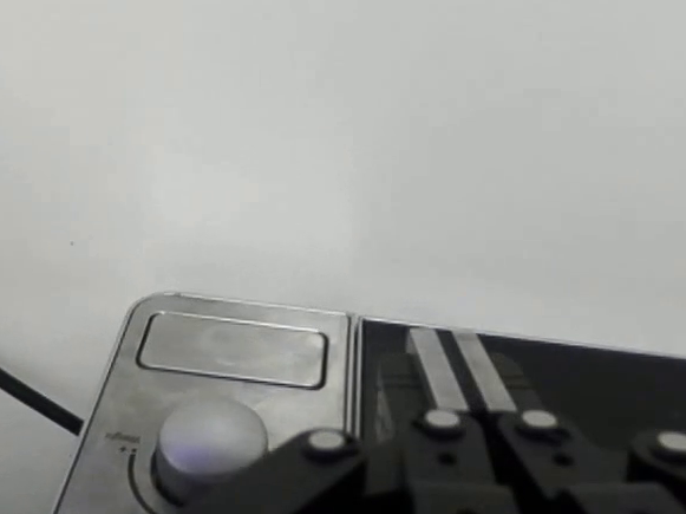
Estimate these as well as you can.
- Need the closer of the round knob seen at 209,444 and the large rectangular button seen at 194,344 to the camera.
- the round knob
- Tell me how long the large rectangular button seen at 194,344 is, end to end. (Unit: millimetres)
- 60 mm
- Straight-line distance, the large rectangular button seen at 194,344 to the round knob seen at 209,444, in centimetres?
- 5.4 cm
